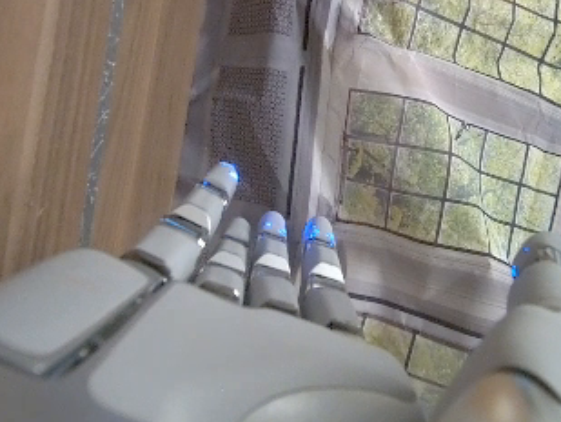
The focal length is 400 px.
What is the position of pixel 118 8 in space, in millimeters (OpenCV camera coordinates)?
(-115, -135, 307)

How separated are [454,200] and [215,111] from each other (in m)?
0.334

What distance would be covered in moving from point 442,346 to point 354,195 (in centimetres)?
21.5

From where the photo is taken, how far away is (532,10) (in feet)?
1.751

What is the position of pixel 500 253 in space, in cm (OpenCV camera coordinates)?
(29.7, 5.3, 51.6)

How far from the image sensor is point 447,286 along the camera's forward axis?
50.7 centimetres

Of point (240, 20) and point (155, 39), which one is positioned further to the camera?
point (240, 20)

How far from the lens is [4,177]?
0.688ft

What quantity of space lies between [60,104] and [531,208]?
1.876 feet

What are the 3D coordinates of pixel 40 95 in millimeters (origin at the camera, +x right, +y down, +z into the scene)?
(-125, -56, 228)

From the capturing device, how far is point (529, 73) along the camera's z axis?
0.541 meters

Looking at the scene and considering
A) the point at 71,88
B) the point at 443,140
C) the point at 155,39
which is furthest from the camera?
the point at 443,140

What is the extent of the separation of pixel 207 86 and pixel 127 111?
0.225 meters

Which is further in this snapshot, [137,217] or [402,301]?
[402,301]

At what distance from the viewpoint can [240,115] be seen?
1.789ft

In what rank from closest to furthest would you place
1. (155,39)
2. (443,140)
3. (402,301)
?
(155,39) < (443,140) < (402,301)

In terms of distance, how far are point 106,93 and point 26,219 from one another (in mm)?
111

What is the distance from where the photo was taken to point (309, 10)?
0.518 metres

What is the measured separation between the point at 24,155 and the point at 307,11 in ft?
1.310

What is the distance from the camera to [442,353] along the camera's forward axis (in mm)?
501

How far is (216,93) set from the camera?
55.7 centimetres

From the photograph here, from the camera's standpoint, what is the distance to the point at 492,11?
523 millimetres

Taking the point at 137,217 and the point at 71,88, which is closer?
the point at 71,88
